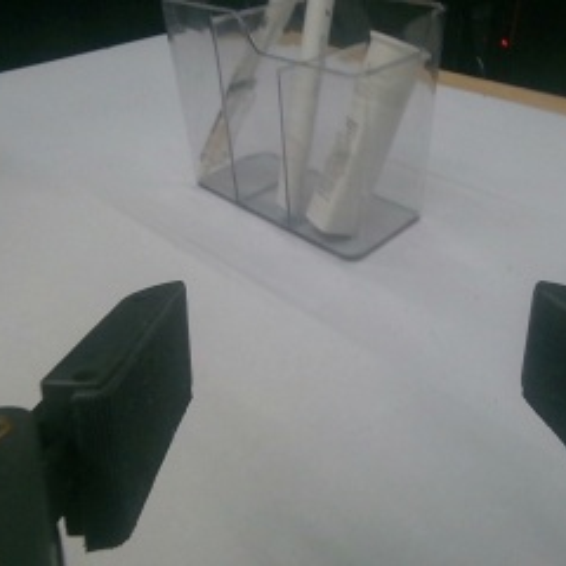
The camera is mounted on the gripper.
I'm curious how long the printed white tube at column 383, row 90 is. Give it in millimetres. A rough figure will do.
about 93 mm
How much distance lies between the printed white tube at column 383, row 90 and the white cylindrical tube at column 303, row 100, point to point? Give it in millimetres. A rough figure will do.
about 34 mm
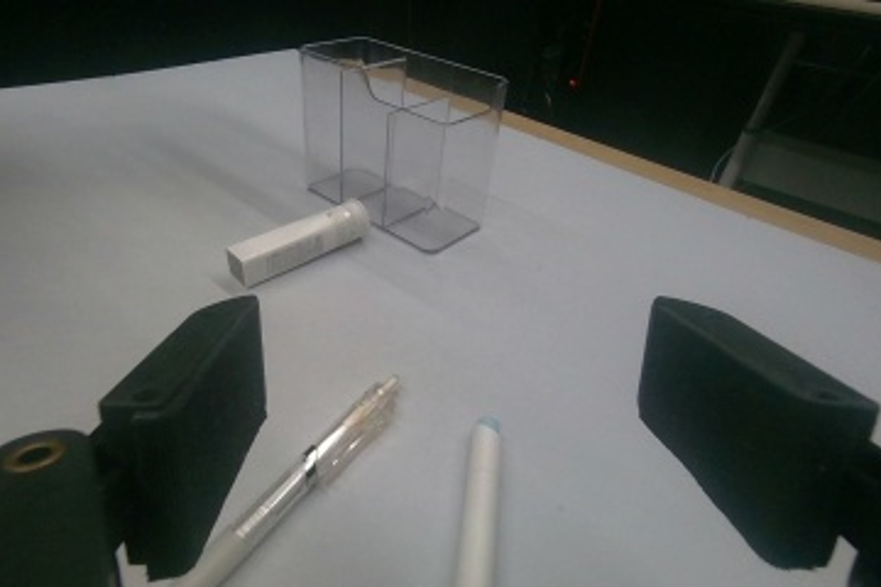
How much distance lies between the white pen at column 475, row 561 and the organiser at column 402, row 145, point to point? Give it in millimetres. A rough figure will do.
about 227 mm
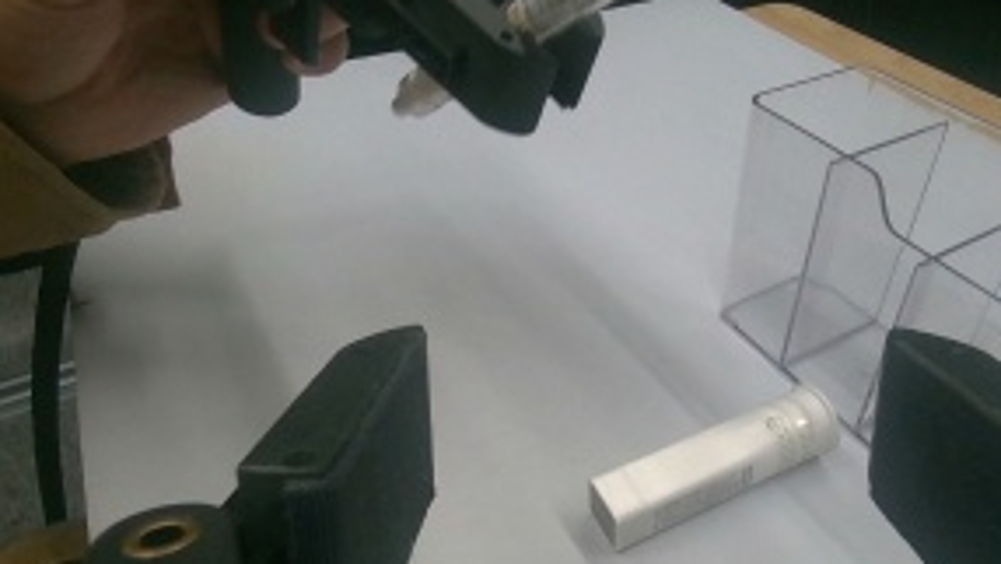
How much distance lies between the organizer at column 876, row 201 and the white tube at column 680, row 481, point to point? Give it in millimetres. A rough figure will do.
about 108 mm
